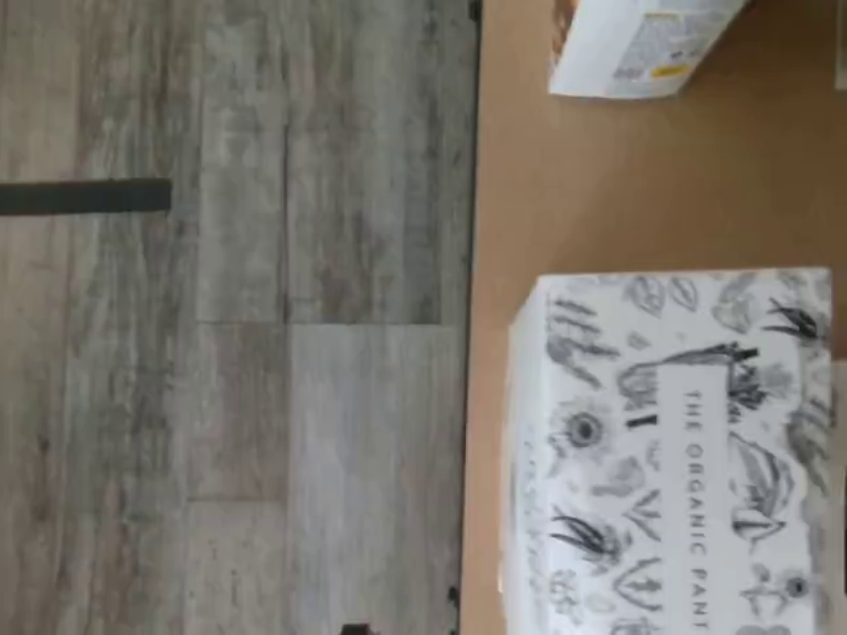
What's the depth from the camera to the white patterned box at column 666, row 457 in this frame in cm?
About 17 centimeters
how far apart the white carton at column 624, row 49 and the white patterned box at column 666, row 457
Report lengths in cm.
About 19 centimeters
